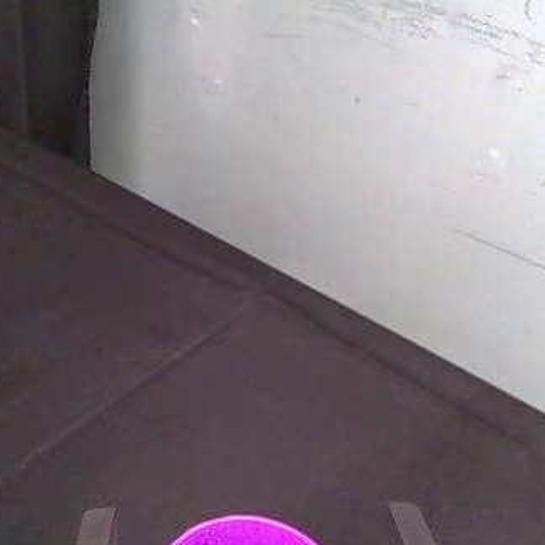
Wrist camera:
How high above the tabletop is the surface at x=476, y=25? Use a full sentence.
Relative to the tabletop, the height of the surface at x=476, y=25 is 14.1 cm.

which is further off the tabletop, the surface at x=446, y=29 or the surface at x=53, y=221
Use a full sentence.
Of the surface at x=446, y=29 and the surface at x=53, y=221, the surface at x=446, y=29 is higher.

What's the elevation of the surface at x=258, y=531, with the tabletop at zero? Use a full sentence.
Measured up from the tabletop, the surface at x=258, y=531 is at 7.3 cm.

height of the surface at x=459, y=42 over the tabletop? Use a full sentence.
The surface at x=459, y=42 is 12.4 cm above the tabletop.

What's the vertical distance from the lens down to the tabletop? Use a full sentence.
The camera is 28.7 cm above the tabletop.

